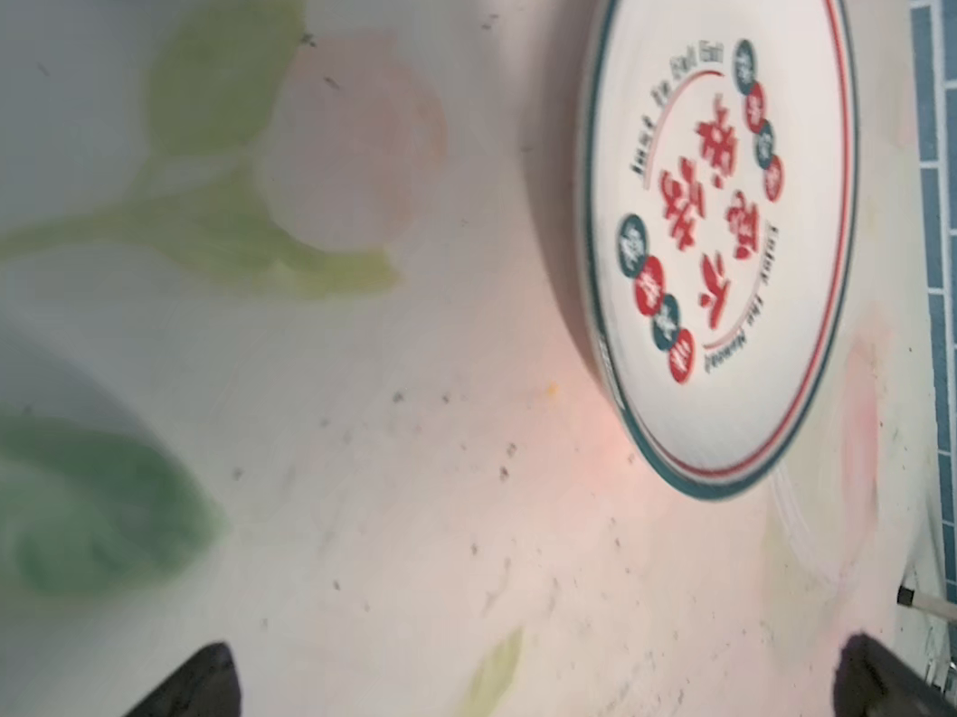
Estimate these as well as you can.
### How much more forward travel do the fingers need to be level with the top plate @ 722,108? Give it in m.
Roughly 0.177 metres

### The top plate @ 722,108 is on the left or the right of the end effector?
Right

